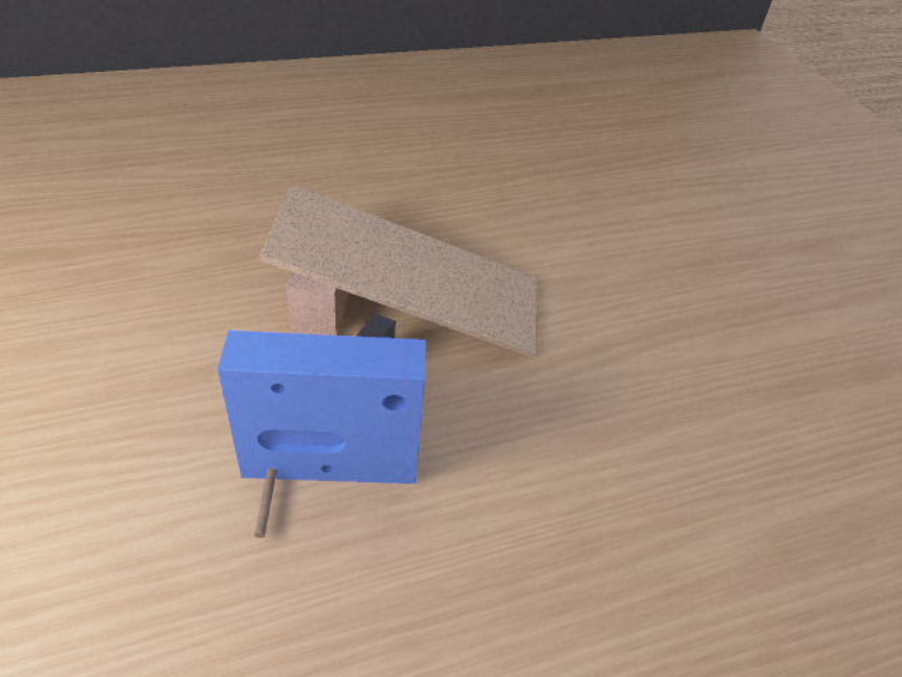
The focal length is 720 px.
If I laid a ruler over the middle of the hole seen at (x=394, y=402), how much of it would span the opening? roughly 1.6 cm
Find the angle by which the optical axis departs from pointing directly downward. roughly 44°
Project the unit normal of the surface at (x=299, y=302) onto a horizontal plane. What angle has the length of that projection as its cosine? roughly 0°
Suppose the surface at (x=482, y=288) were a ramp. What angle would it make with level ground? roughly 17°
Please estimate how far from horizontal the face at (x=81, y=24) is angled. roughly 90°
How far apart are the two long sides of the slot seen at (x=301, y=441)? roughly 2.5 cm
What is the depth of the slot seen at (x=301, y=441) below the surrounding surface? roughly 0.6 cm
